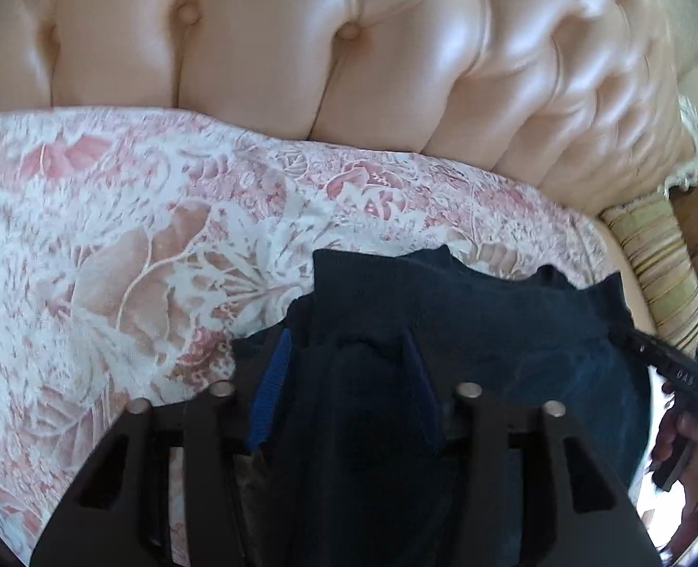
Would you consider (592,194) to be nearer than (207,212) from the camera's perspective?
No

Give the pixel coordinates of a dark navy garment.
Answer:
(463, 306)

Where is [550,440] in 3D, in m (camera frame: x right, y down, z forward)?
(0.050, 0.041, 0.054)

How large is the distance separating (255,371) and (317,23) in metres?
0.221

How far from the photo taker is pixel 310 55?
0.173 m

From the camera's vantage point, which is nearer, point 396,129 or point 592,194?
point 396,129

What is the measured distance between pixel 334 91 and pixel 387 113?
66mm

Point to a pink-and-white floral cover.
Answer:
(127, 249)

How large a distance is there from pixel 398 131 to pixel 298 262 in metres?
0.204

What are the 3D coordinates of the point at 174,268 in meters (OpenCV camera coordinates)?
(-0.088, -0.006, 0.130)

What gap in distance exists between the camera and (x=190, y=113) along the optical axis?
18.3 centimetres

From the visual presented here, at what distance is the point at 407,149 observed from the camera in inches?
12.17

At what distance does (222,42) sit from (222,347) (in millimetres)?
198

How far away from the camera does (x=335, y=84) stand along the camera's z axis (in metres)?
0.213

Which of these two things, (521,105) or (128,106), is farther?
(521,105)

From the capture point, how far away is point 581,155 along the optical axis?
0.379 m

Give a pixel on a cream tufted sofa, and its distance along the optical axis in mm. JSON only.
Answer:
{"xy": [391, 71], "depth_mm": 211}

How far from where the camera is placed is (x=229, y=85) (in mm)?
175

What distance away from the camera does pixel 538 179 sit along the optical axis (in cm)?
42.6

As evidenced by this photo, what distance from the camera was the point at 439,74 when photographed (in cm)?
21.9

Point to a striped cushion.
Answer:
[655, 268]
